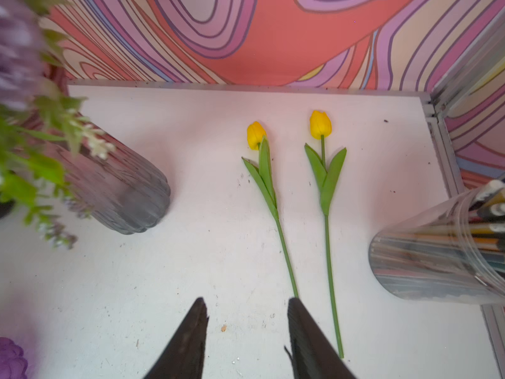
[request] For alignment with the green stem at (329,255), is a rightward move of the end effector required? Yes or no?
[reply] Yes.
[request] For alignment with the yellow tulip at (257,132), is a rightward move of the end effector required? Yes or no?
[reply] Yes.
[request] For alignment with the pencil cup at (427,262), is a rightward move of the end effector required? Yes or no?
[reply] Yes.
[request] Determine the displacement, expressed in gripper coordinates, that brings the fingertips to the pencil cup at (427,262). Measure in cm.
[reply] Right by 16.8cm; down by 5.7cm; forward by 8.6cm.
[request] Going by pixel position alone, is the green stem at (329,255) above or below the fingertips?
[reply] Above.
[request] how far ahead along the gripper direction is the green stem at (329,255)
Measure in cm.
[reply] 16.2cm.
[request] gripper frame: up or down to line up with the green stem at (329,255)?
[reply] Down.
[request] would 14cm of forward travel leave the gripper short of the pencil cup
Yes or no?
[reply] No.
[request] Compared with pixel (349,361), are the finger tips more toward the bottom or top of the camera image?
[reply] Top.
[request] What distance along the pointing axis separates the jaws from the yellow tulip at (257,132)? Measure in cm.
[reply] 30.0cm.
